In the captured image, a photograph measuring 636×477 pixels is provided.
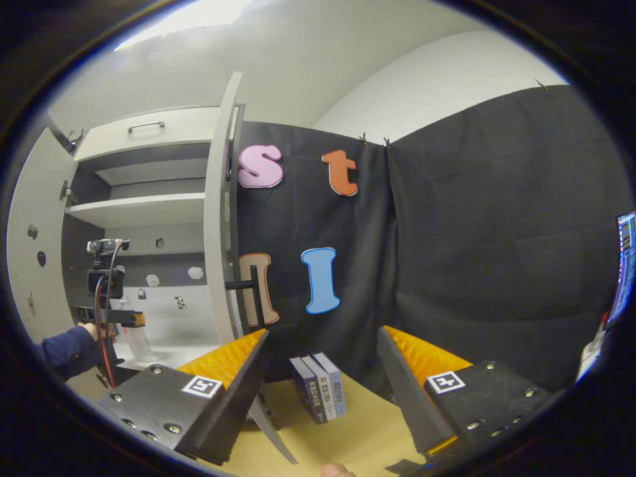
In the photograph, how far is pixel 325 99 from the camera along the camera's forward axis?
1.61 meters

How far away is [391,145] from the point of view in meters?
1.05

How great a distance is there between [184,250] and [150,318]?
12.81 inches

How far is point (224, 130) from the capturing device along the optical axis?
0.19 m

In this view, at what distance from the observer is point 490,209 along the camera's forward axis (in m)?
0.58

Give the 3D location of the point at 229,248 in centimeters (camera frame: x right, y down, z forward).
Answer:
(-17.7, 2.3, 39.7)

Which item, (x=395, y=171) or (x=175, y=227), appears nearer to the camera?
(x=175, y=227)

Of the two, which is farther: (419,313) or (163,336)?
(419,313)

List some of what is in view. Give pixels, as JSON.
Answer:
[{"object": "tabletop", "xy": [360, 424]}]

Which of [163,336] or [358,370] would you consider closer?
[163,336]

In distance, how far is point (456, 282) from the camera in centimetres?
68.9

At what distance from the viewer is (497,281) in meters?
0.54

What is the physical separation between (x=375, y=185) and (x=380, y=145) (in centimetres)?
33.8

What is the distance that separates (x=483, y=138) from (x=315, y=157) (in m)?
0.76

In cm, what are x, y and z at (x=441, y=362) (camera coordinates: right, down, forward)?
(6.6, 7.4, 8.1)

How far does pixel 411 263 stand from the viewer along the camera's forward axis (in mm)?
891

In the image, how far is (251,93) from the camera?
1398mm

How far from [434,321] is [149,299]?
1.12 metres
